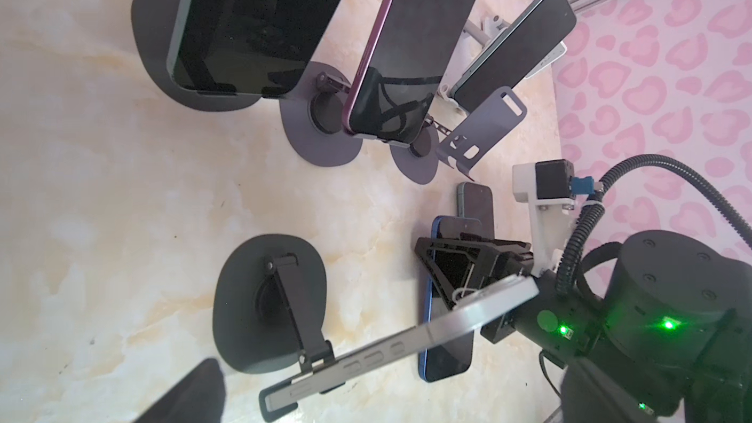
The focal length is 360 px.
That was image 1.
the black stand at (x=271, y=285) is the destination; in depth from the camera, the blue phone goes closer
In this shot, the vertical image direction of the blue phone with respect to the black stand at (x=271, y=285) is down.
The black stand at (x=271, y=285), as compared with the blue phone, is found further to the left in the image.
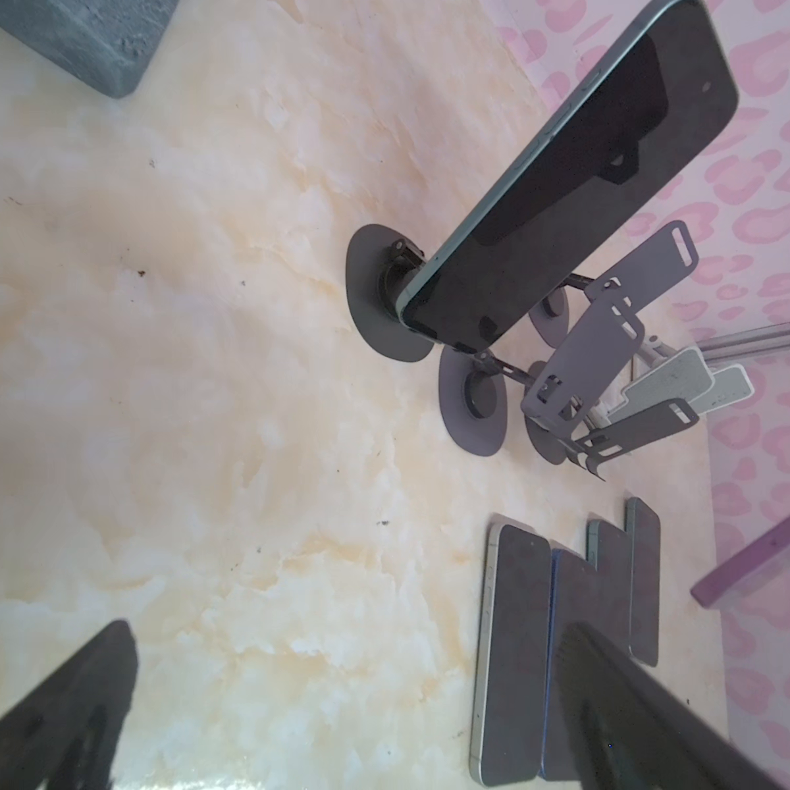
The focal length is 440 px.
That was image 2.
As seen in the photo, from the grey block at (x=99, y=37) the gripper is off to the right.
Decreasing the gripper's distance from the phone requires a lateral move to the right.
